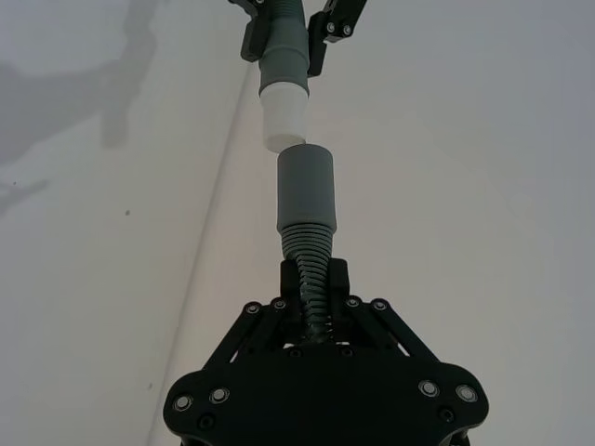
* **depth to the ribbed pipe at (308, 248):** 16.6cm
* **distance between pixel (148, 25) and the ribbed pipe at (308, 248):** 26.0cm
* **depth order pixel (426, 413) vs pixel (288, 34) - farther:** pixel (288, 34)
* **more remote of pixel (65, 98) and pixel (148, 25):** pixel (148, 25)
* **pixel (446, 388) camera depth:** 10.5cm
